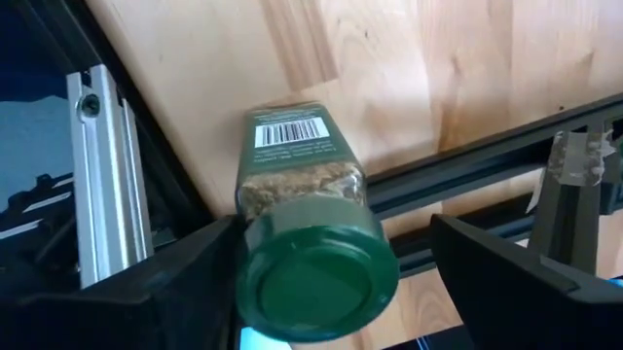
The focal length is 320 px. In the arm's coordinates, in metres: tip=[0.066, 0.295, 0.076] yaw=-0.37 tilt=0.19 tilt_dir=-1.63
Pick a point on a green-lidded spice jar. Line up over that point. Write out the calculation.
Green-lidded spice jar: pixel (311, 219)
Going straight down, the gripper lands at: (342, 228)
Gap right in the image: about -0.012 m
Gap up in the image: about 0.022 m
Image right, in the arm's axes = (cos(yaw), sin(yaw)) = (cos(-0.37), sin(-0.37)) = (0.932, -0.362)
Image up, in the arm's axes = (-sin(yaw), cos(yaw)) = (0.362, 0.932)
Move = gap right * image right + gap up * image up = -0.012 * (0.932, -0.362) + 0.022 * (0.362, 0.932) = (-0.003, 0.025) m
Goal = tip + move = (0.066, 0.295) + (-0.003, 0.025) = (0.063, 0.320) m
Length of the move = sqrt((-0.003)^2 + 0.025^2) = 0.025 m
Lined up before moving (within 0.02 m)? 0.025 >= 0.02, so no
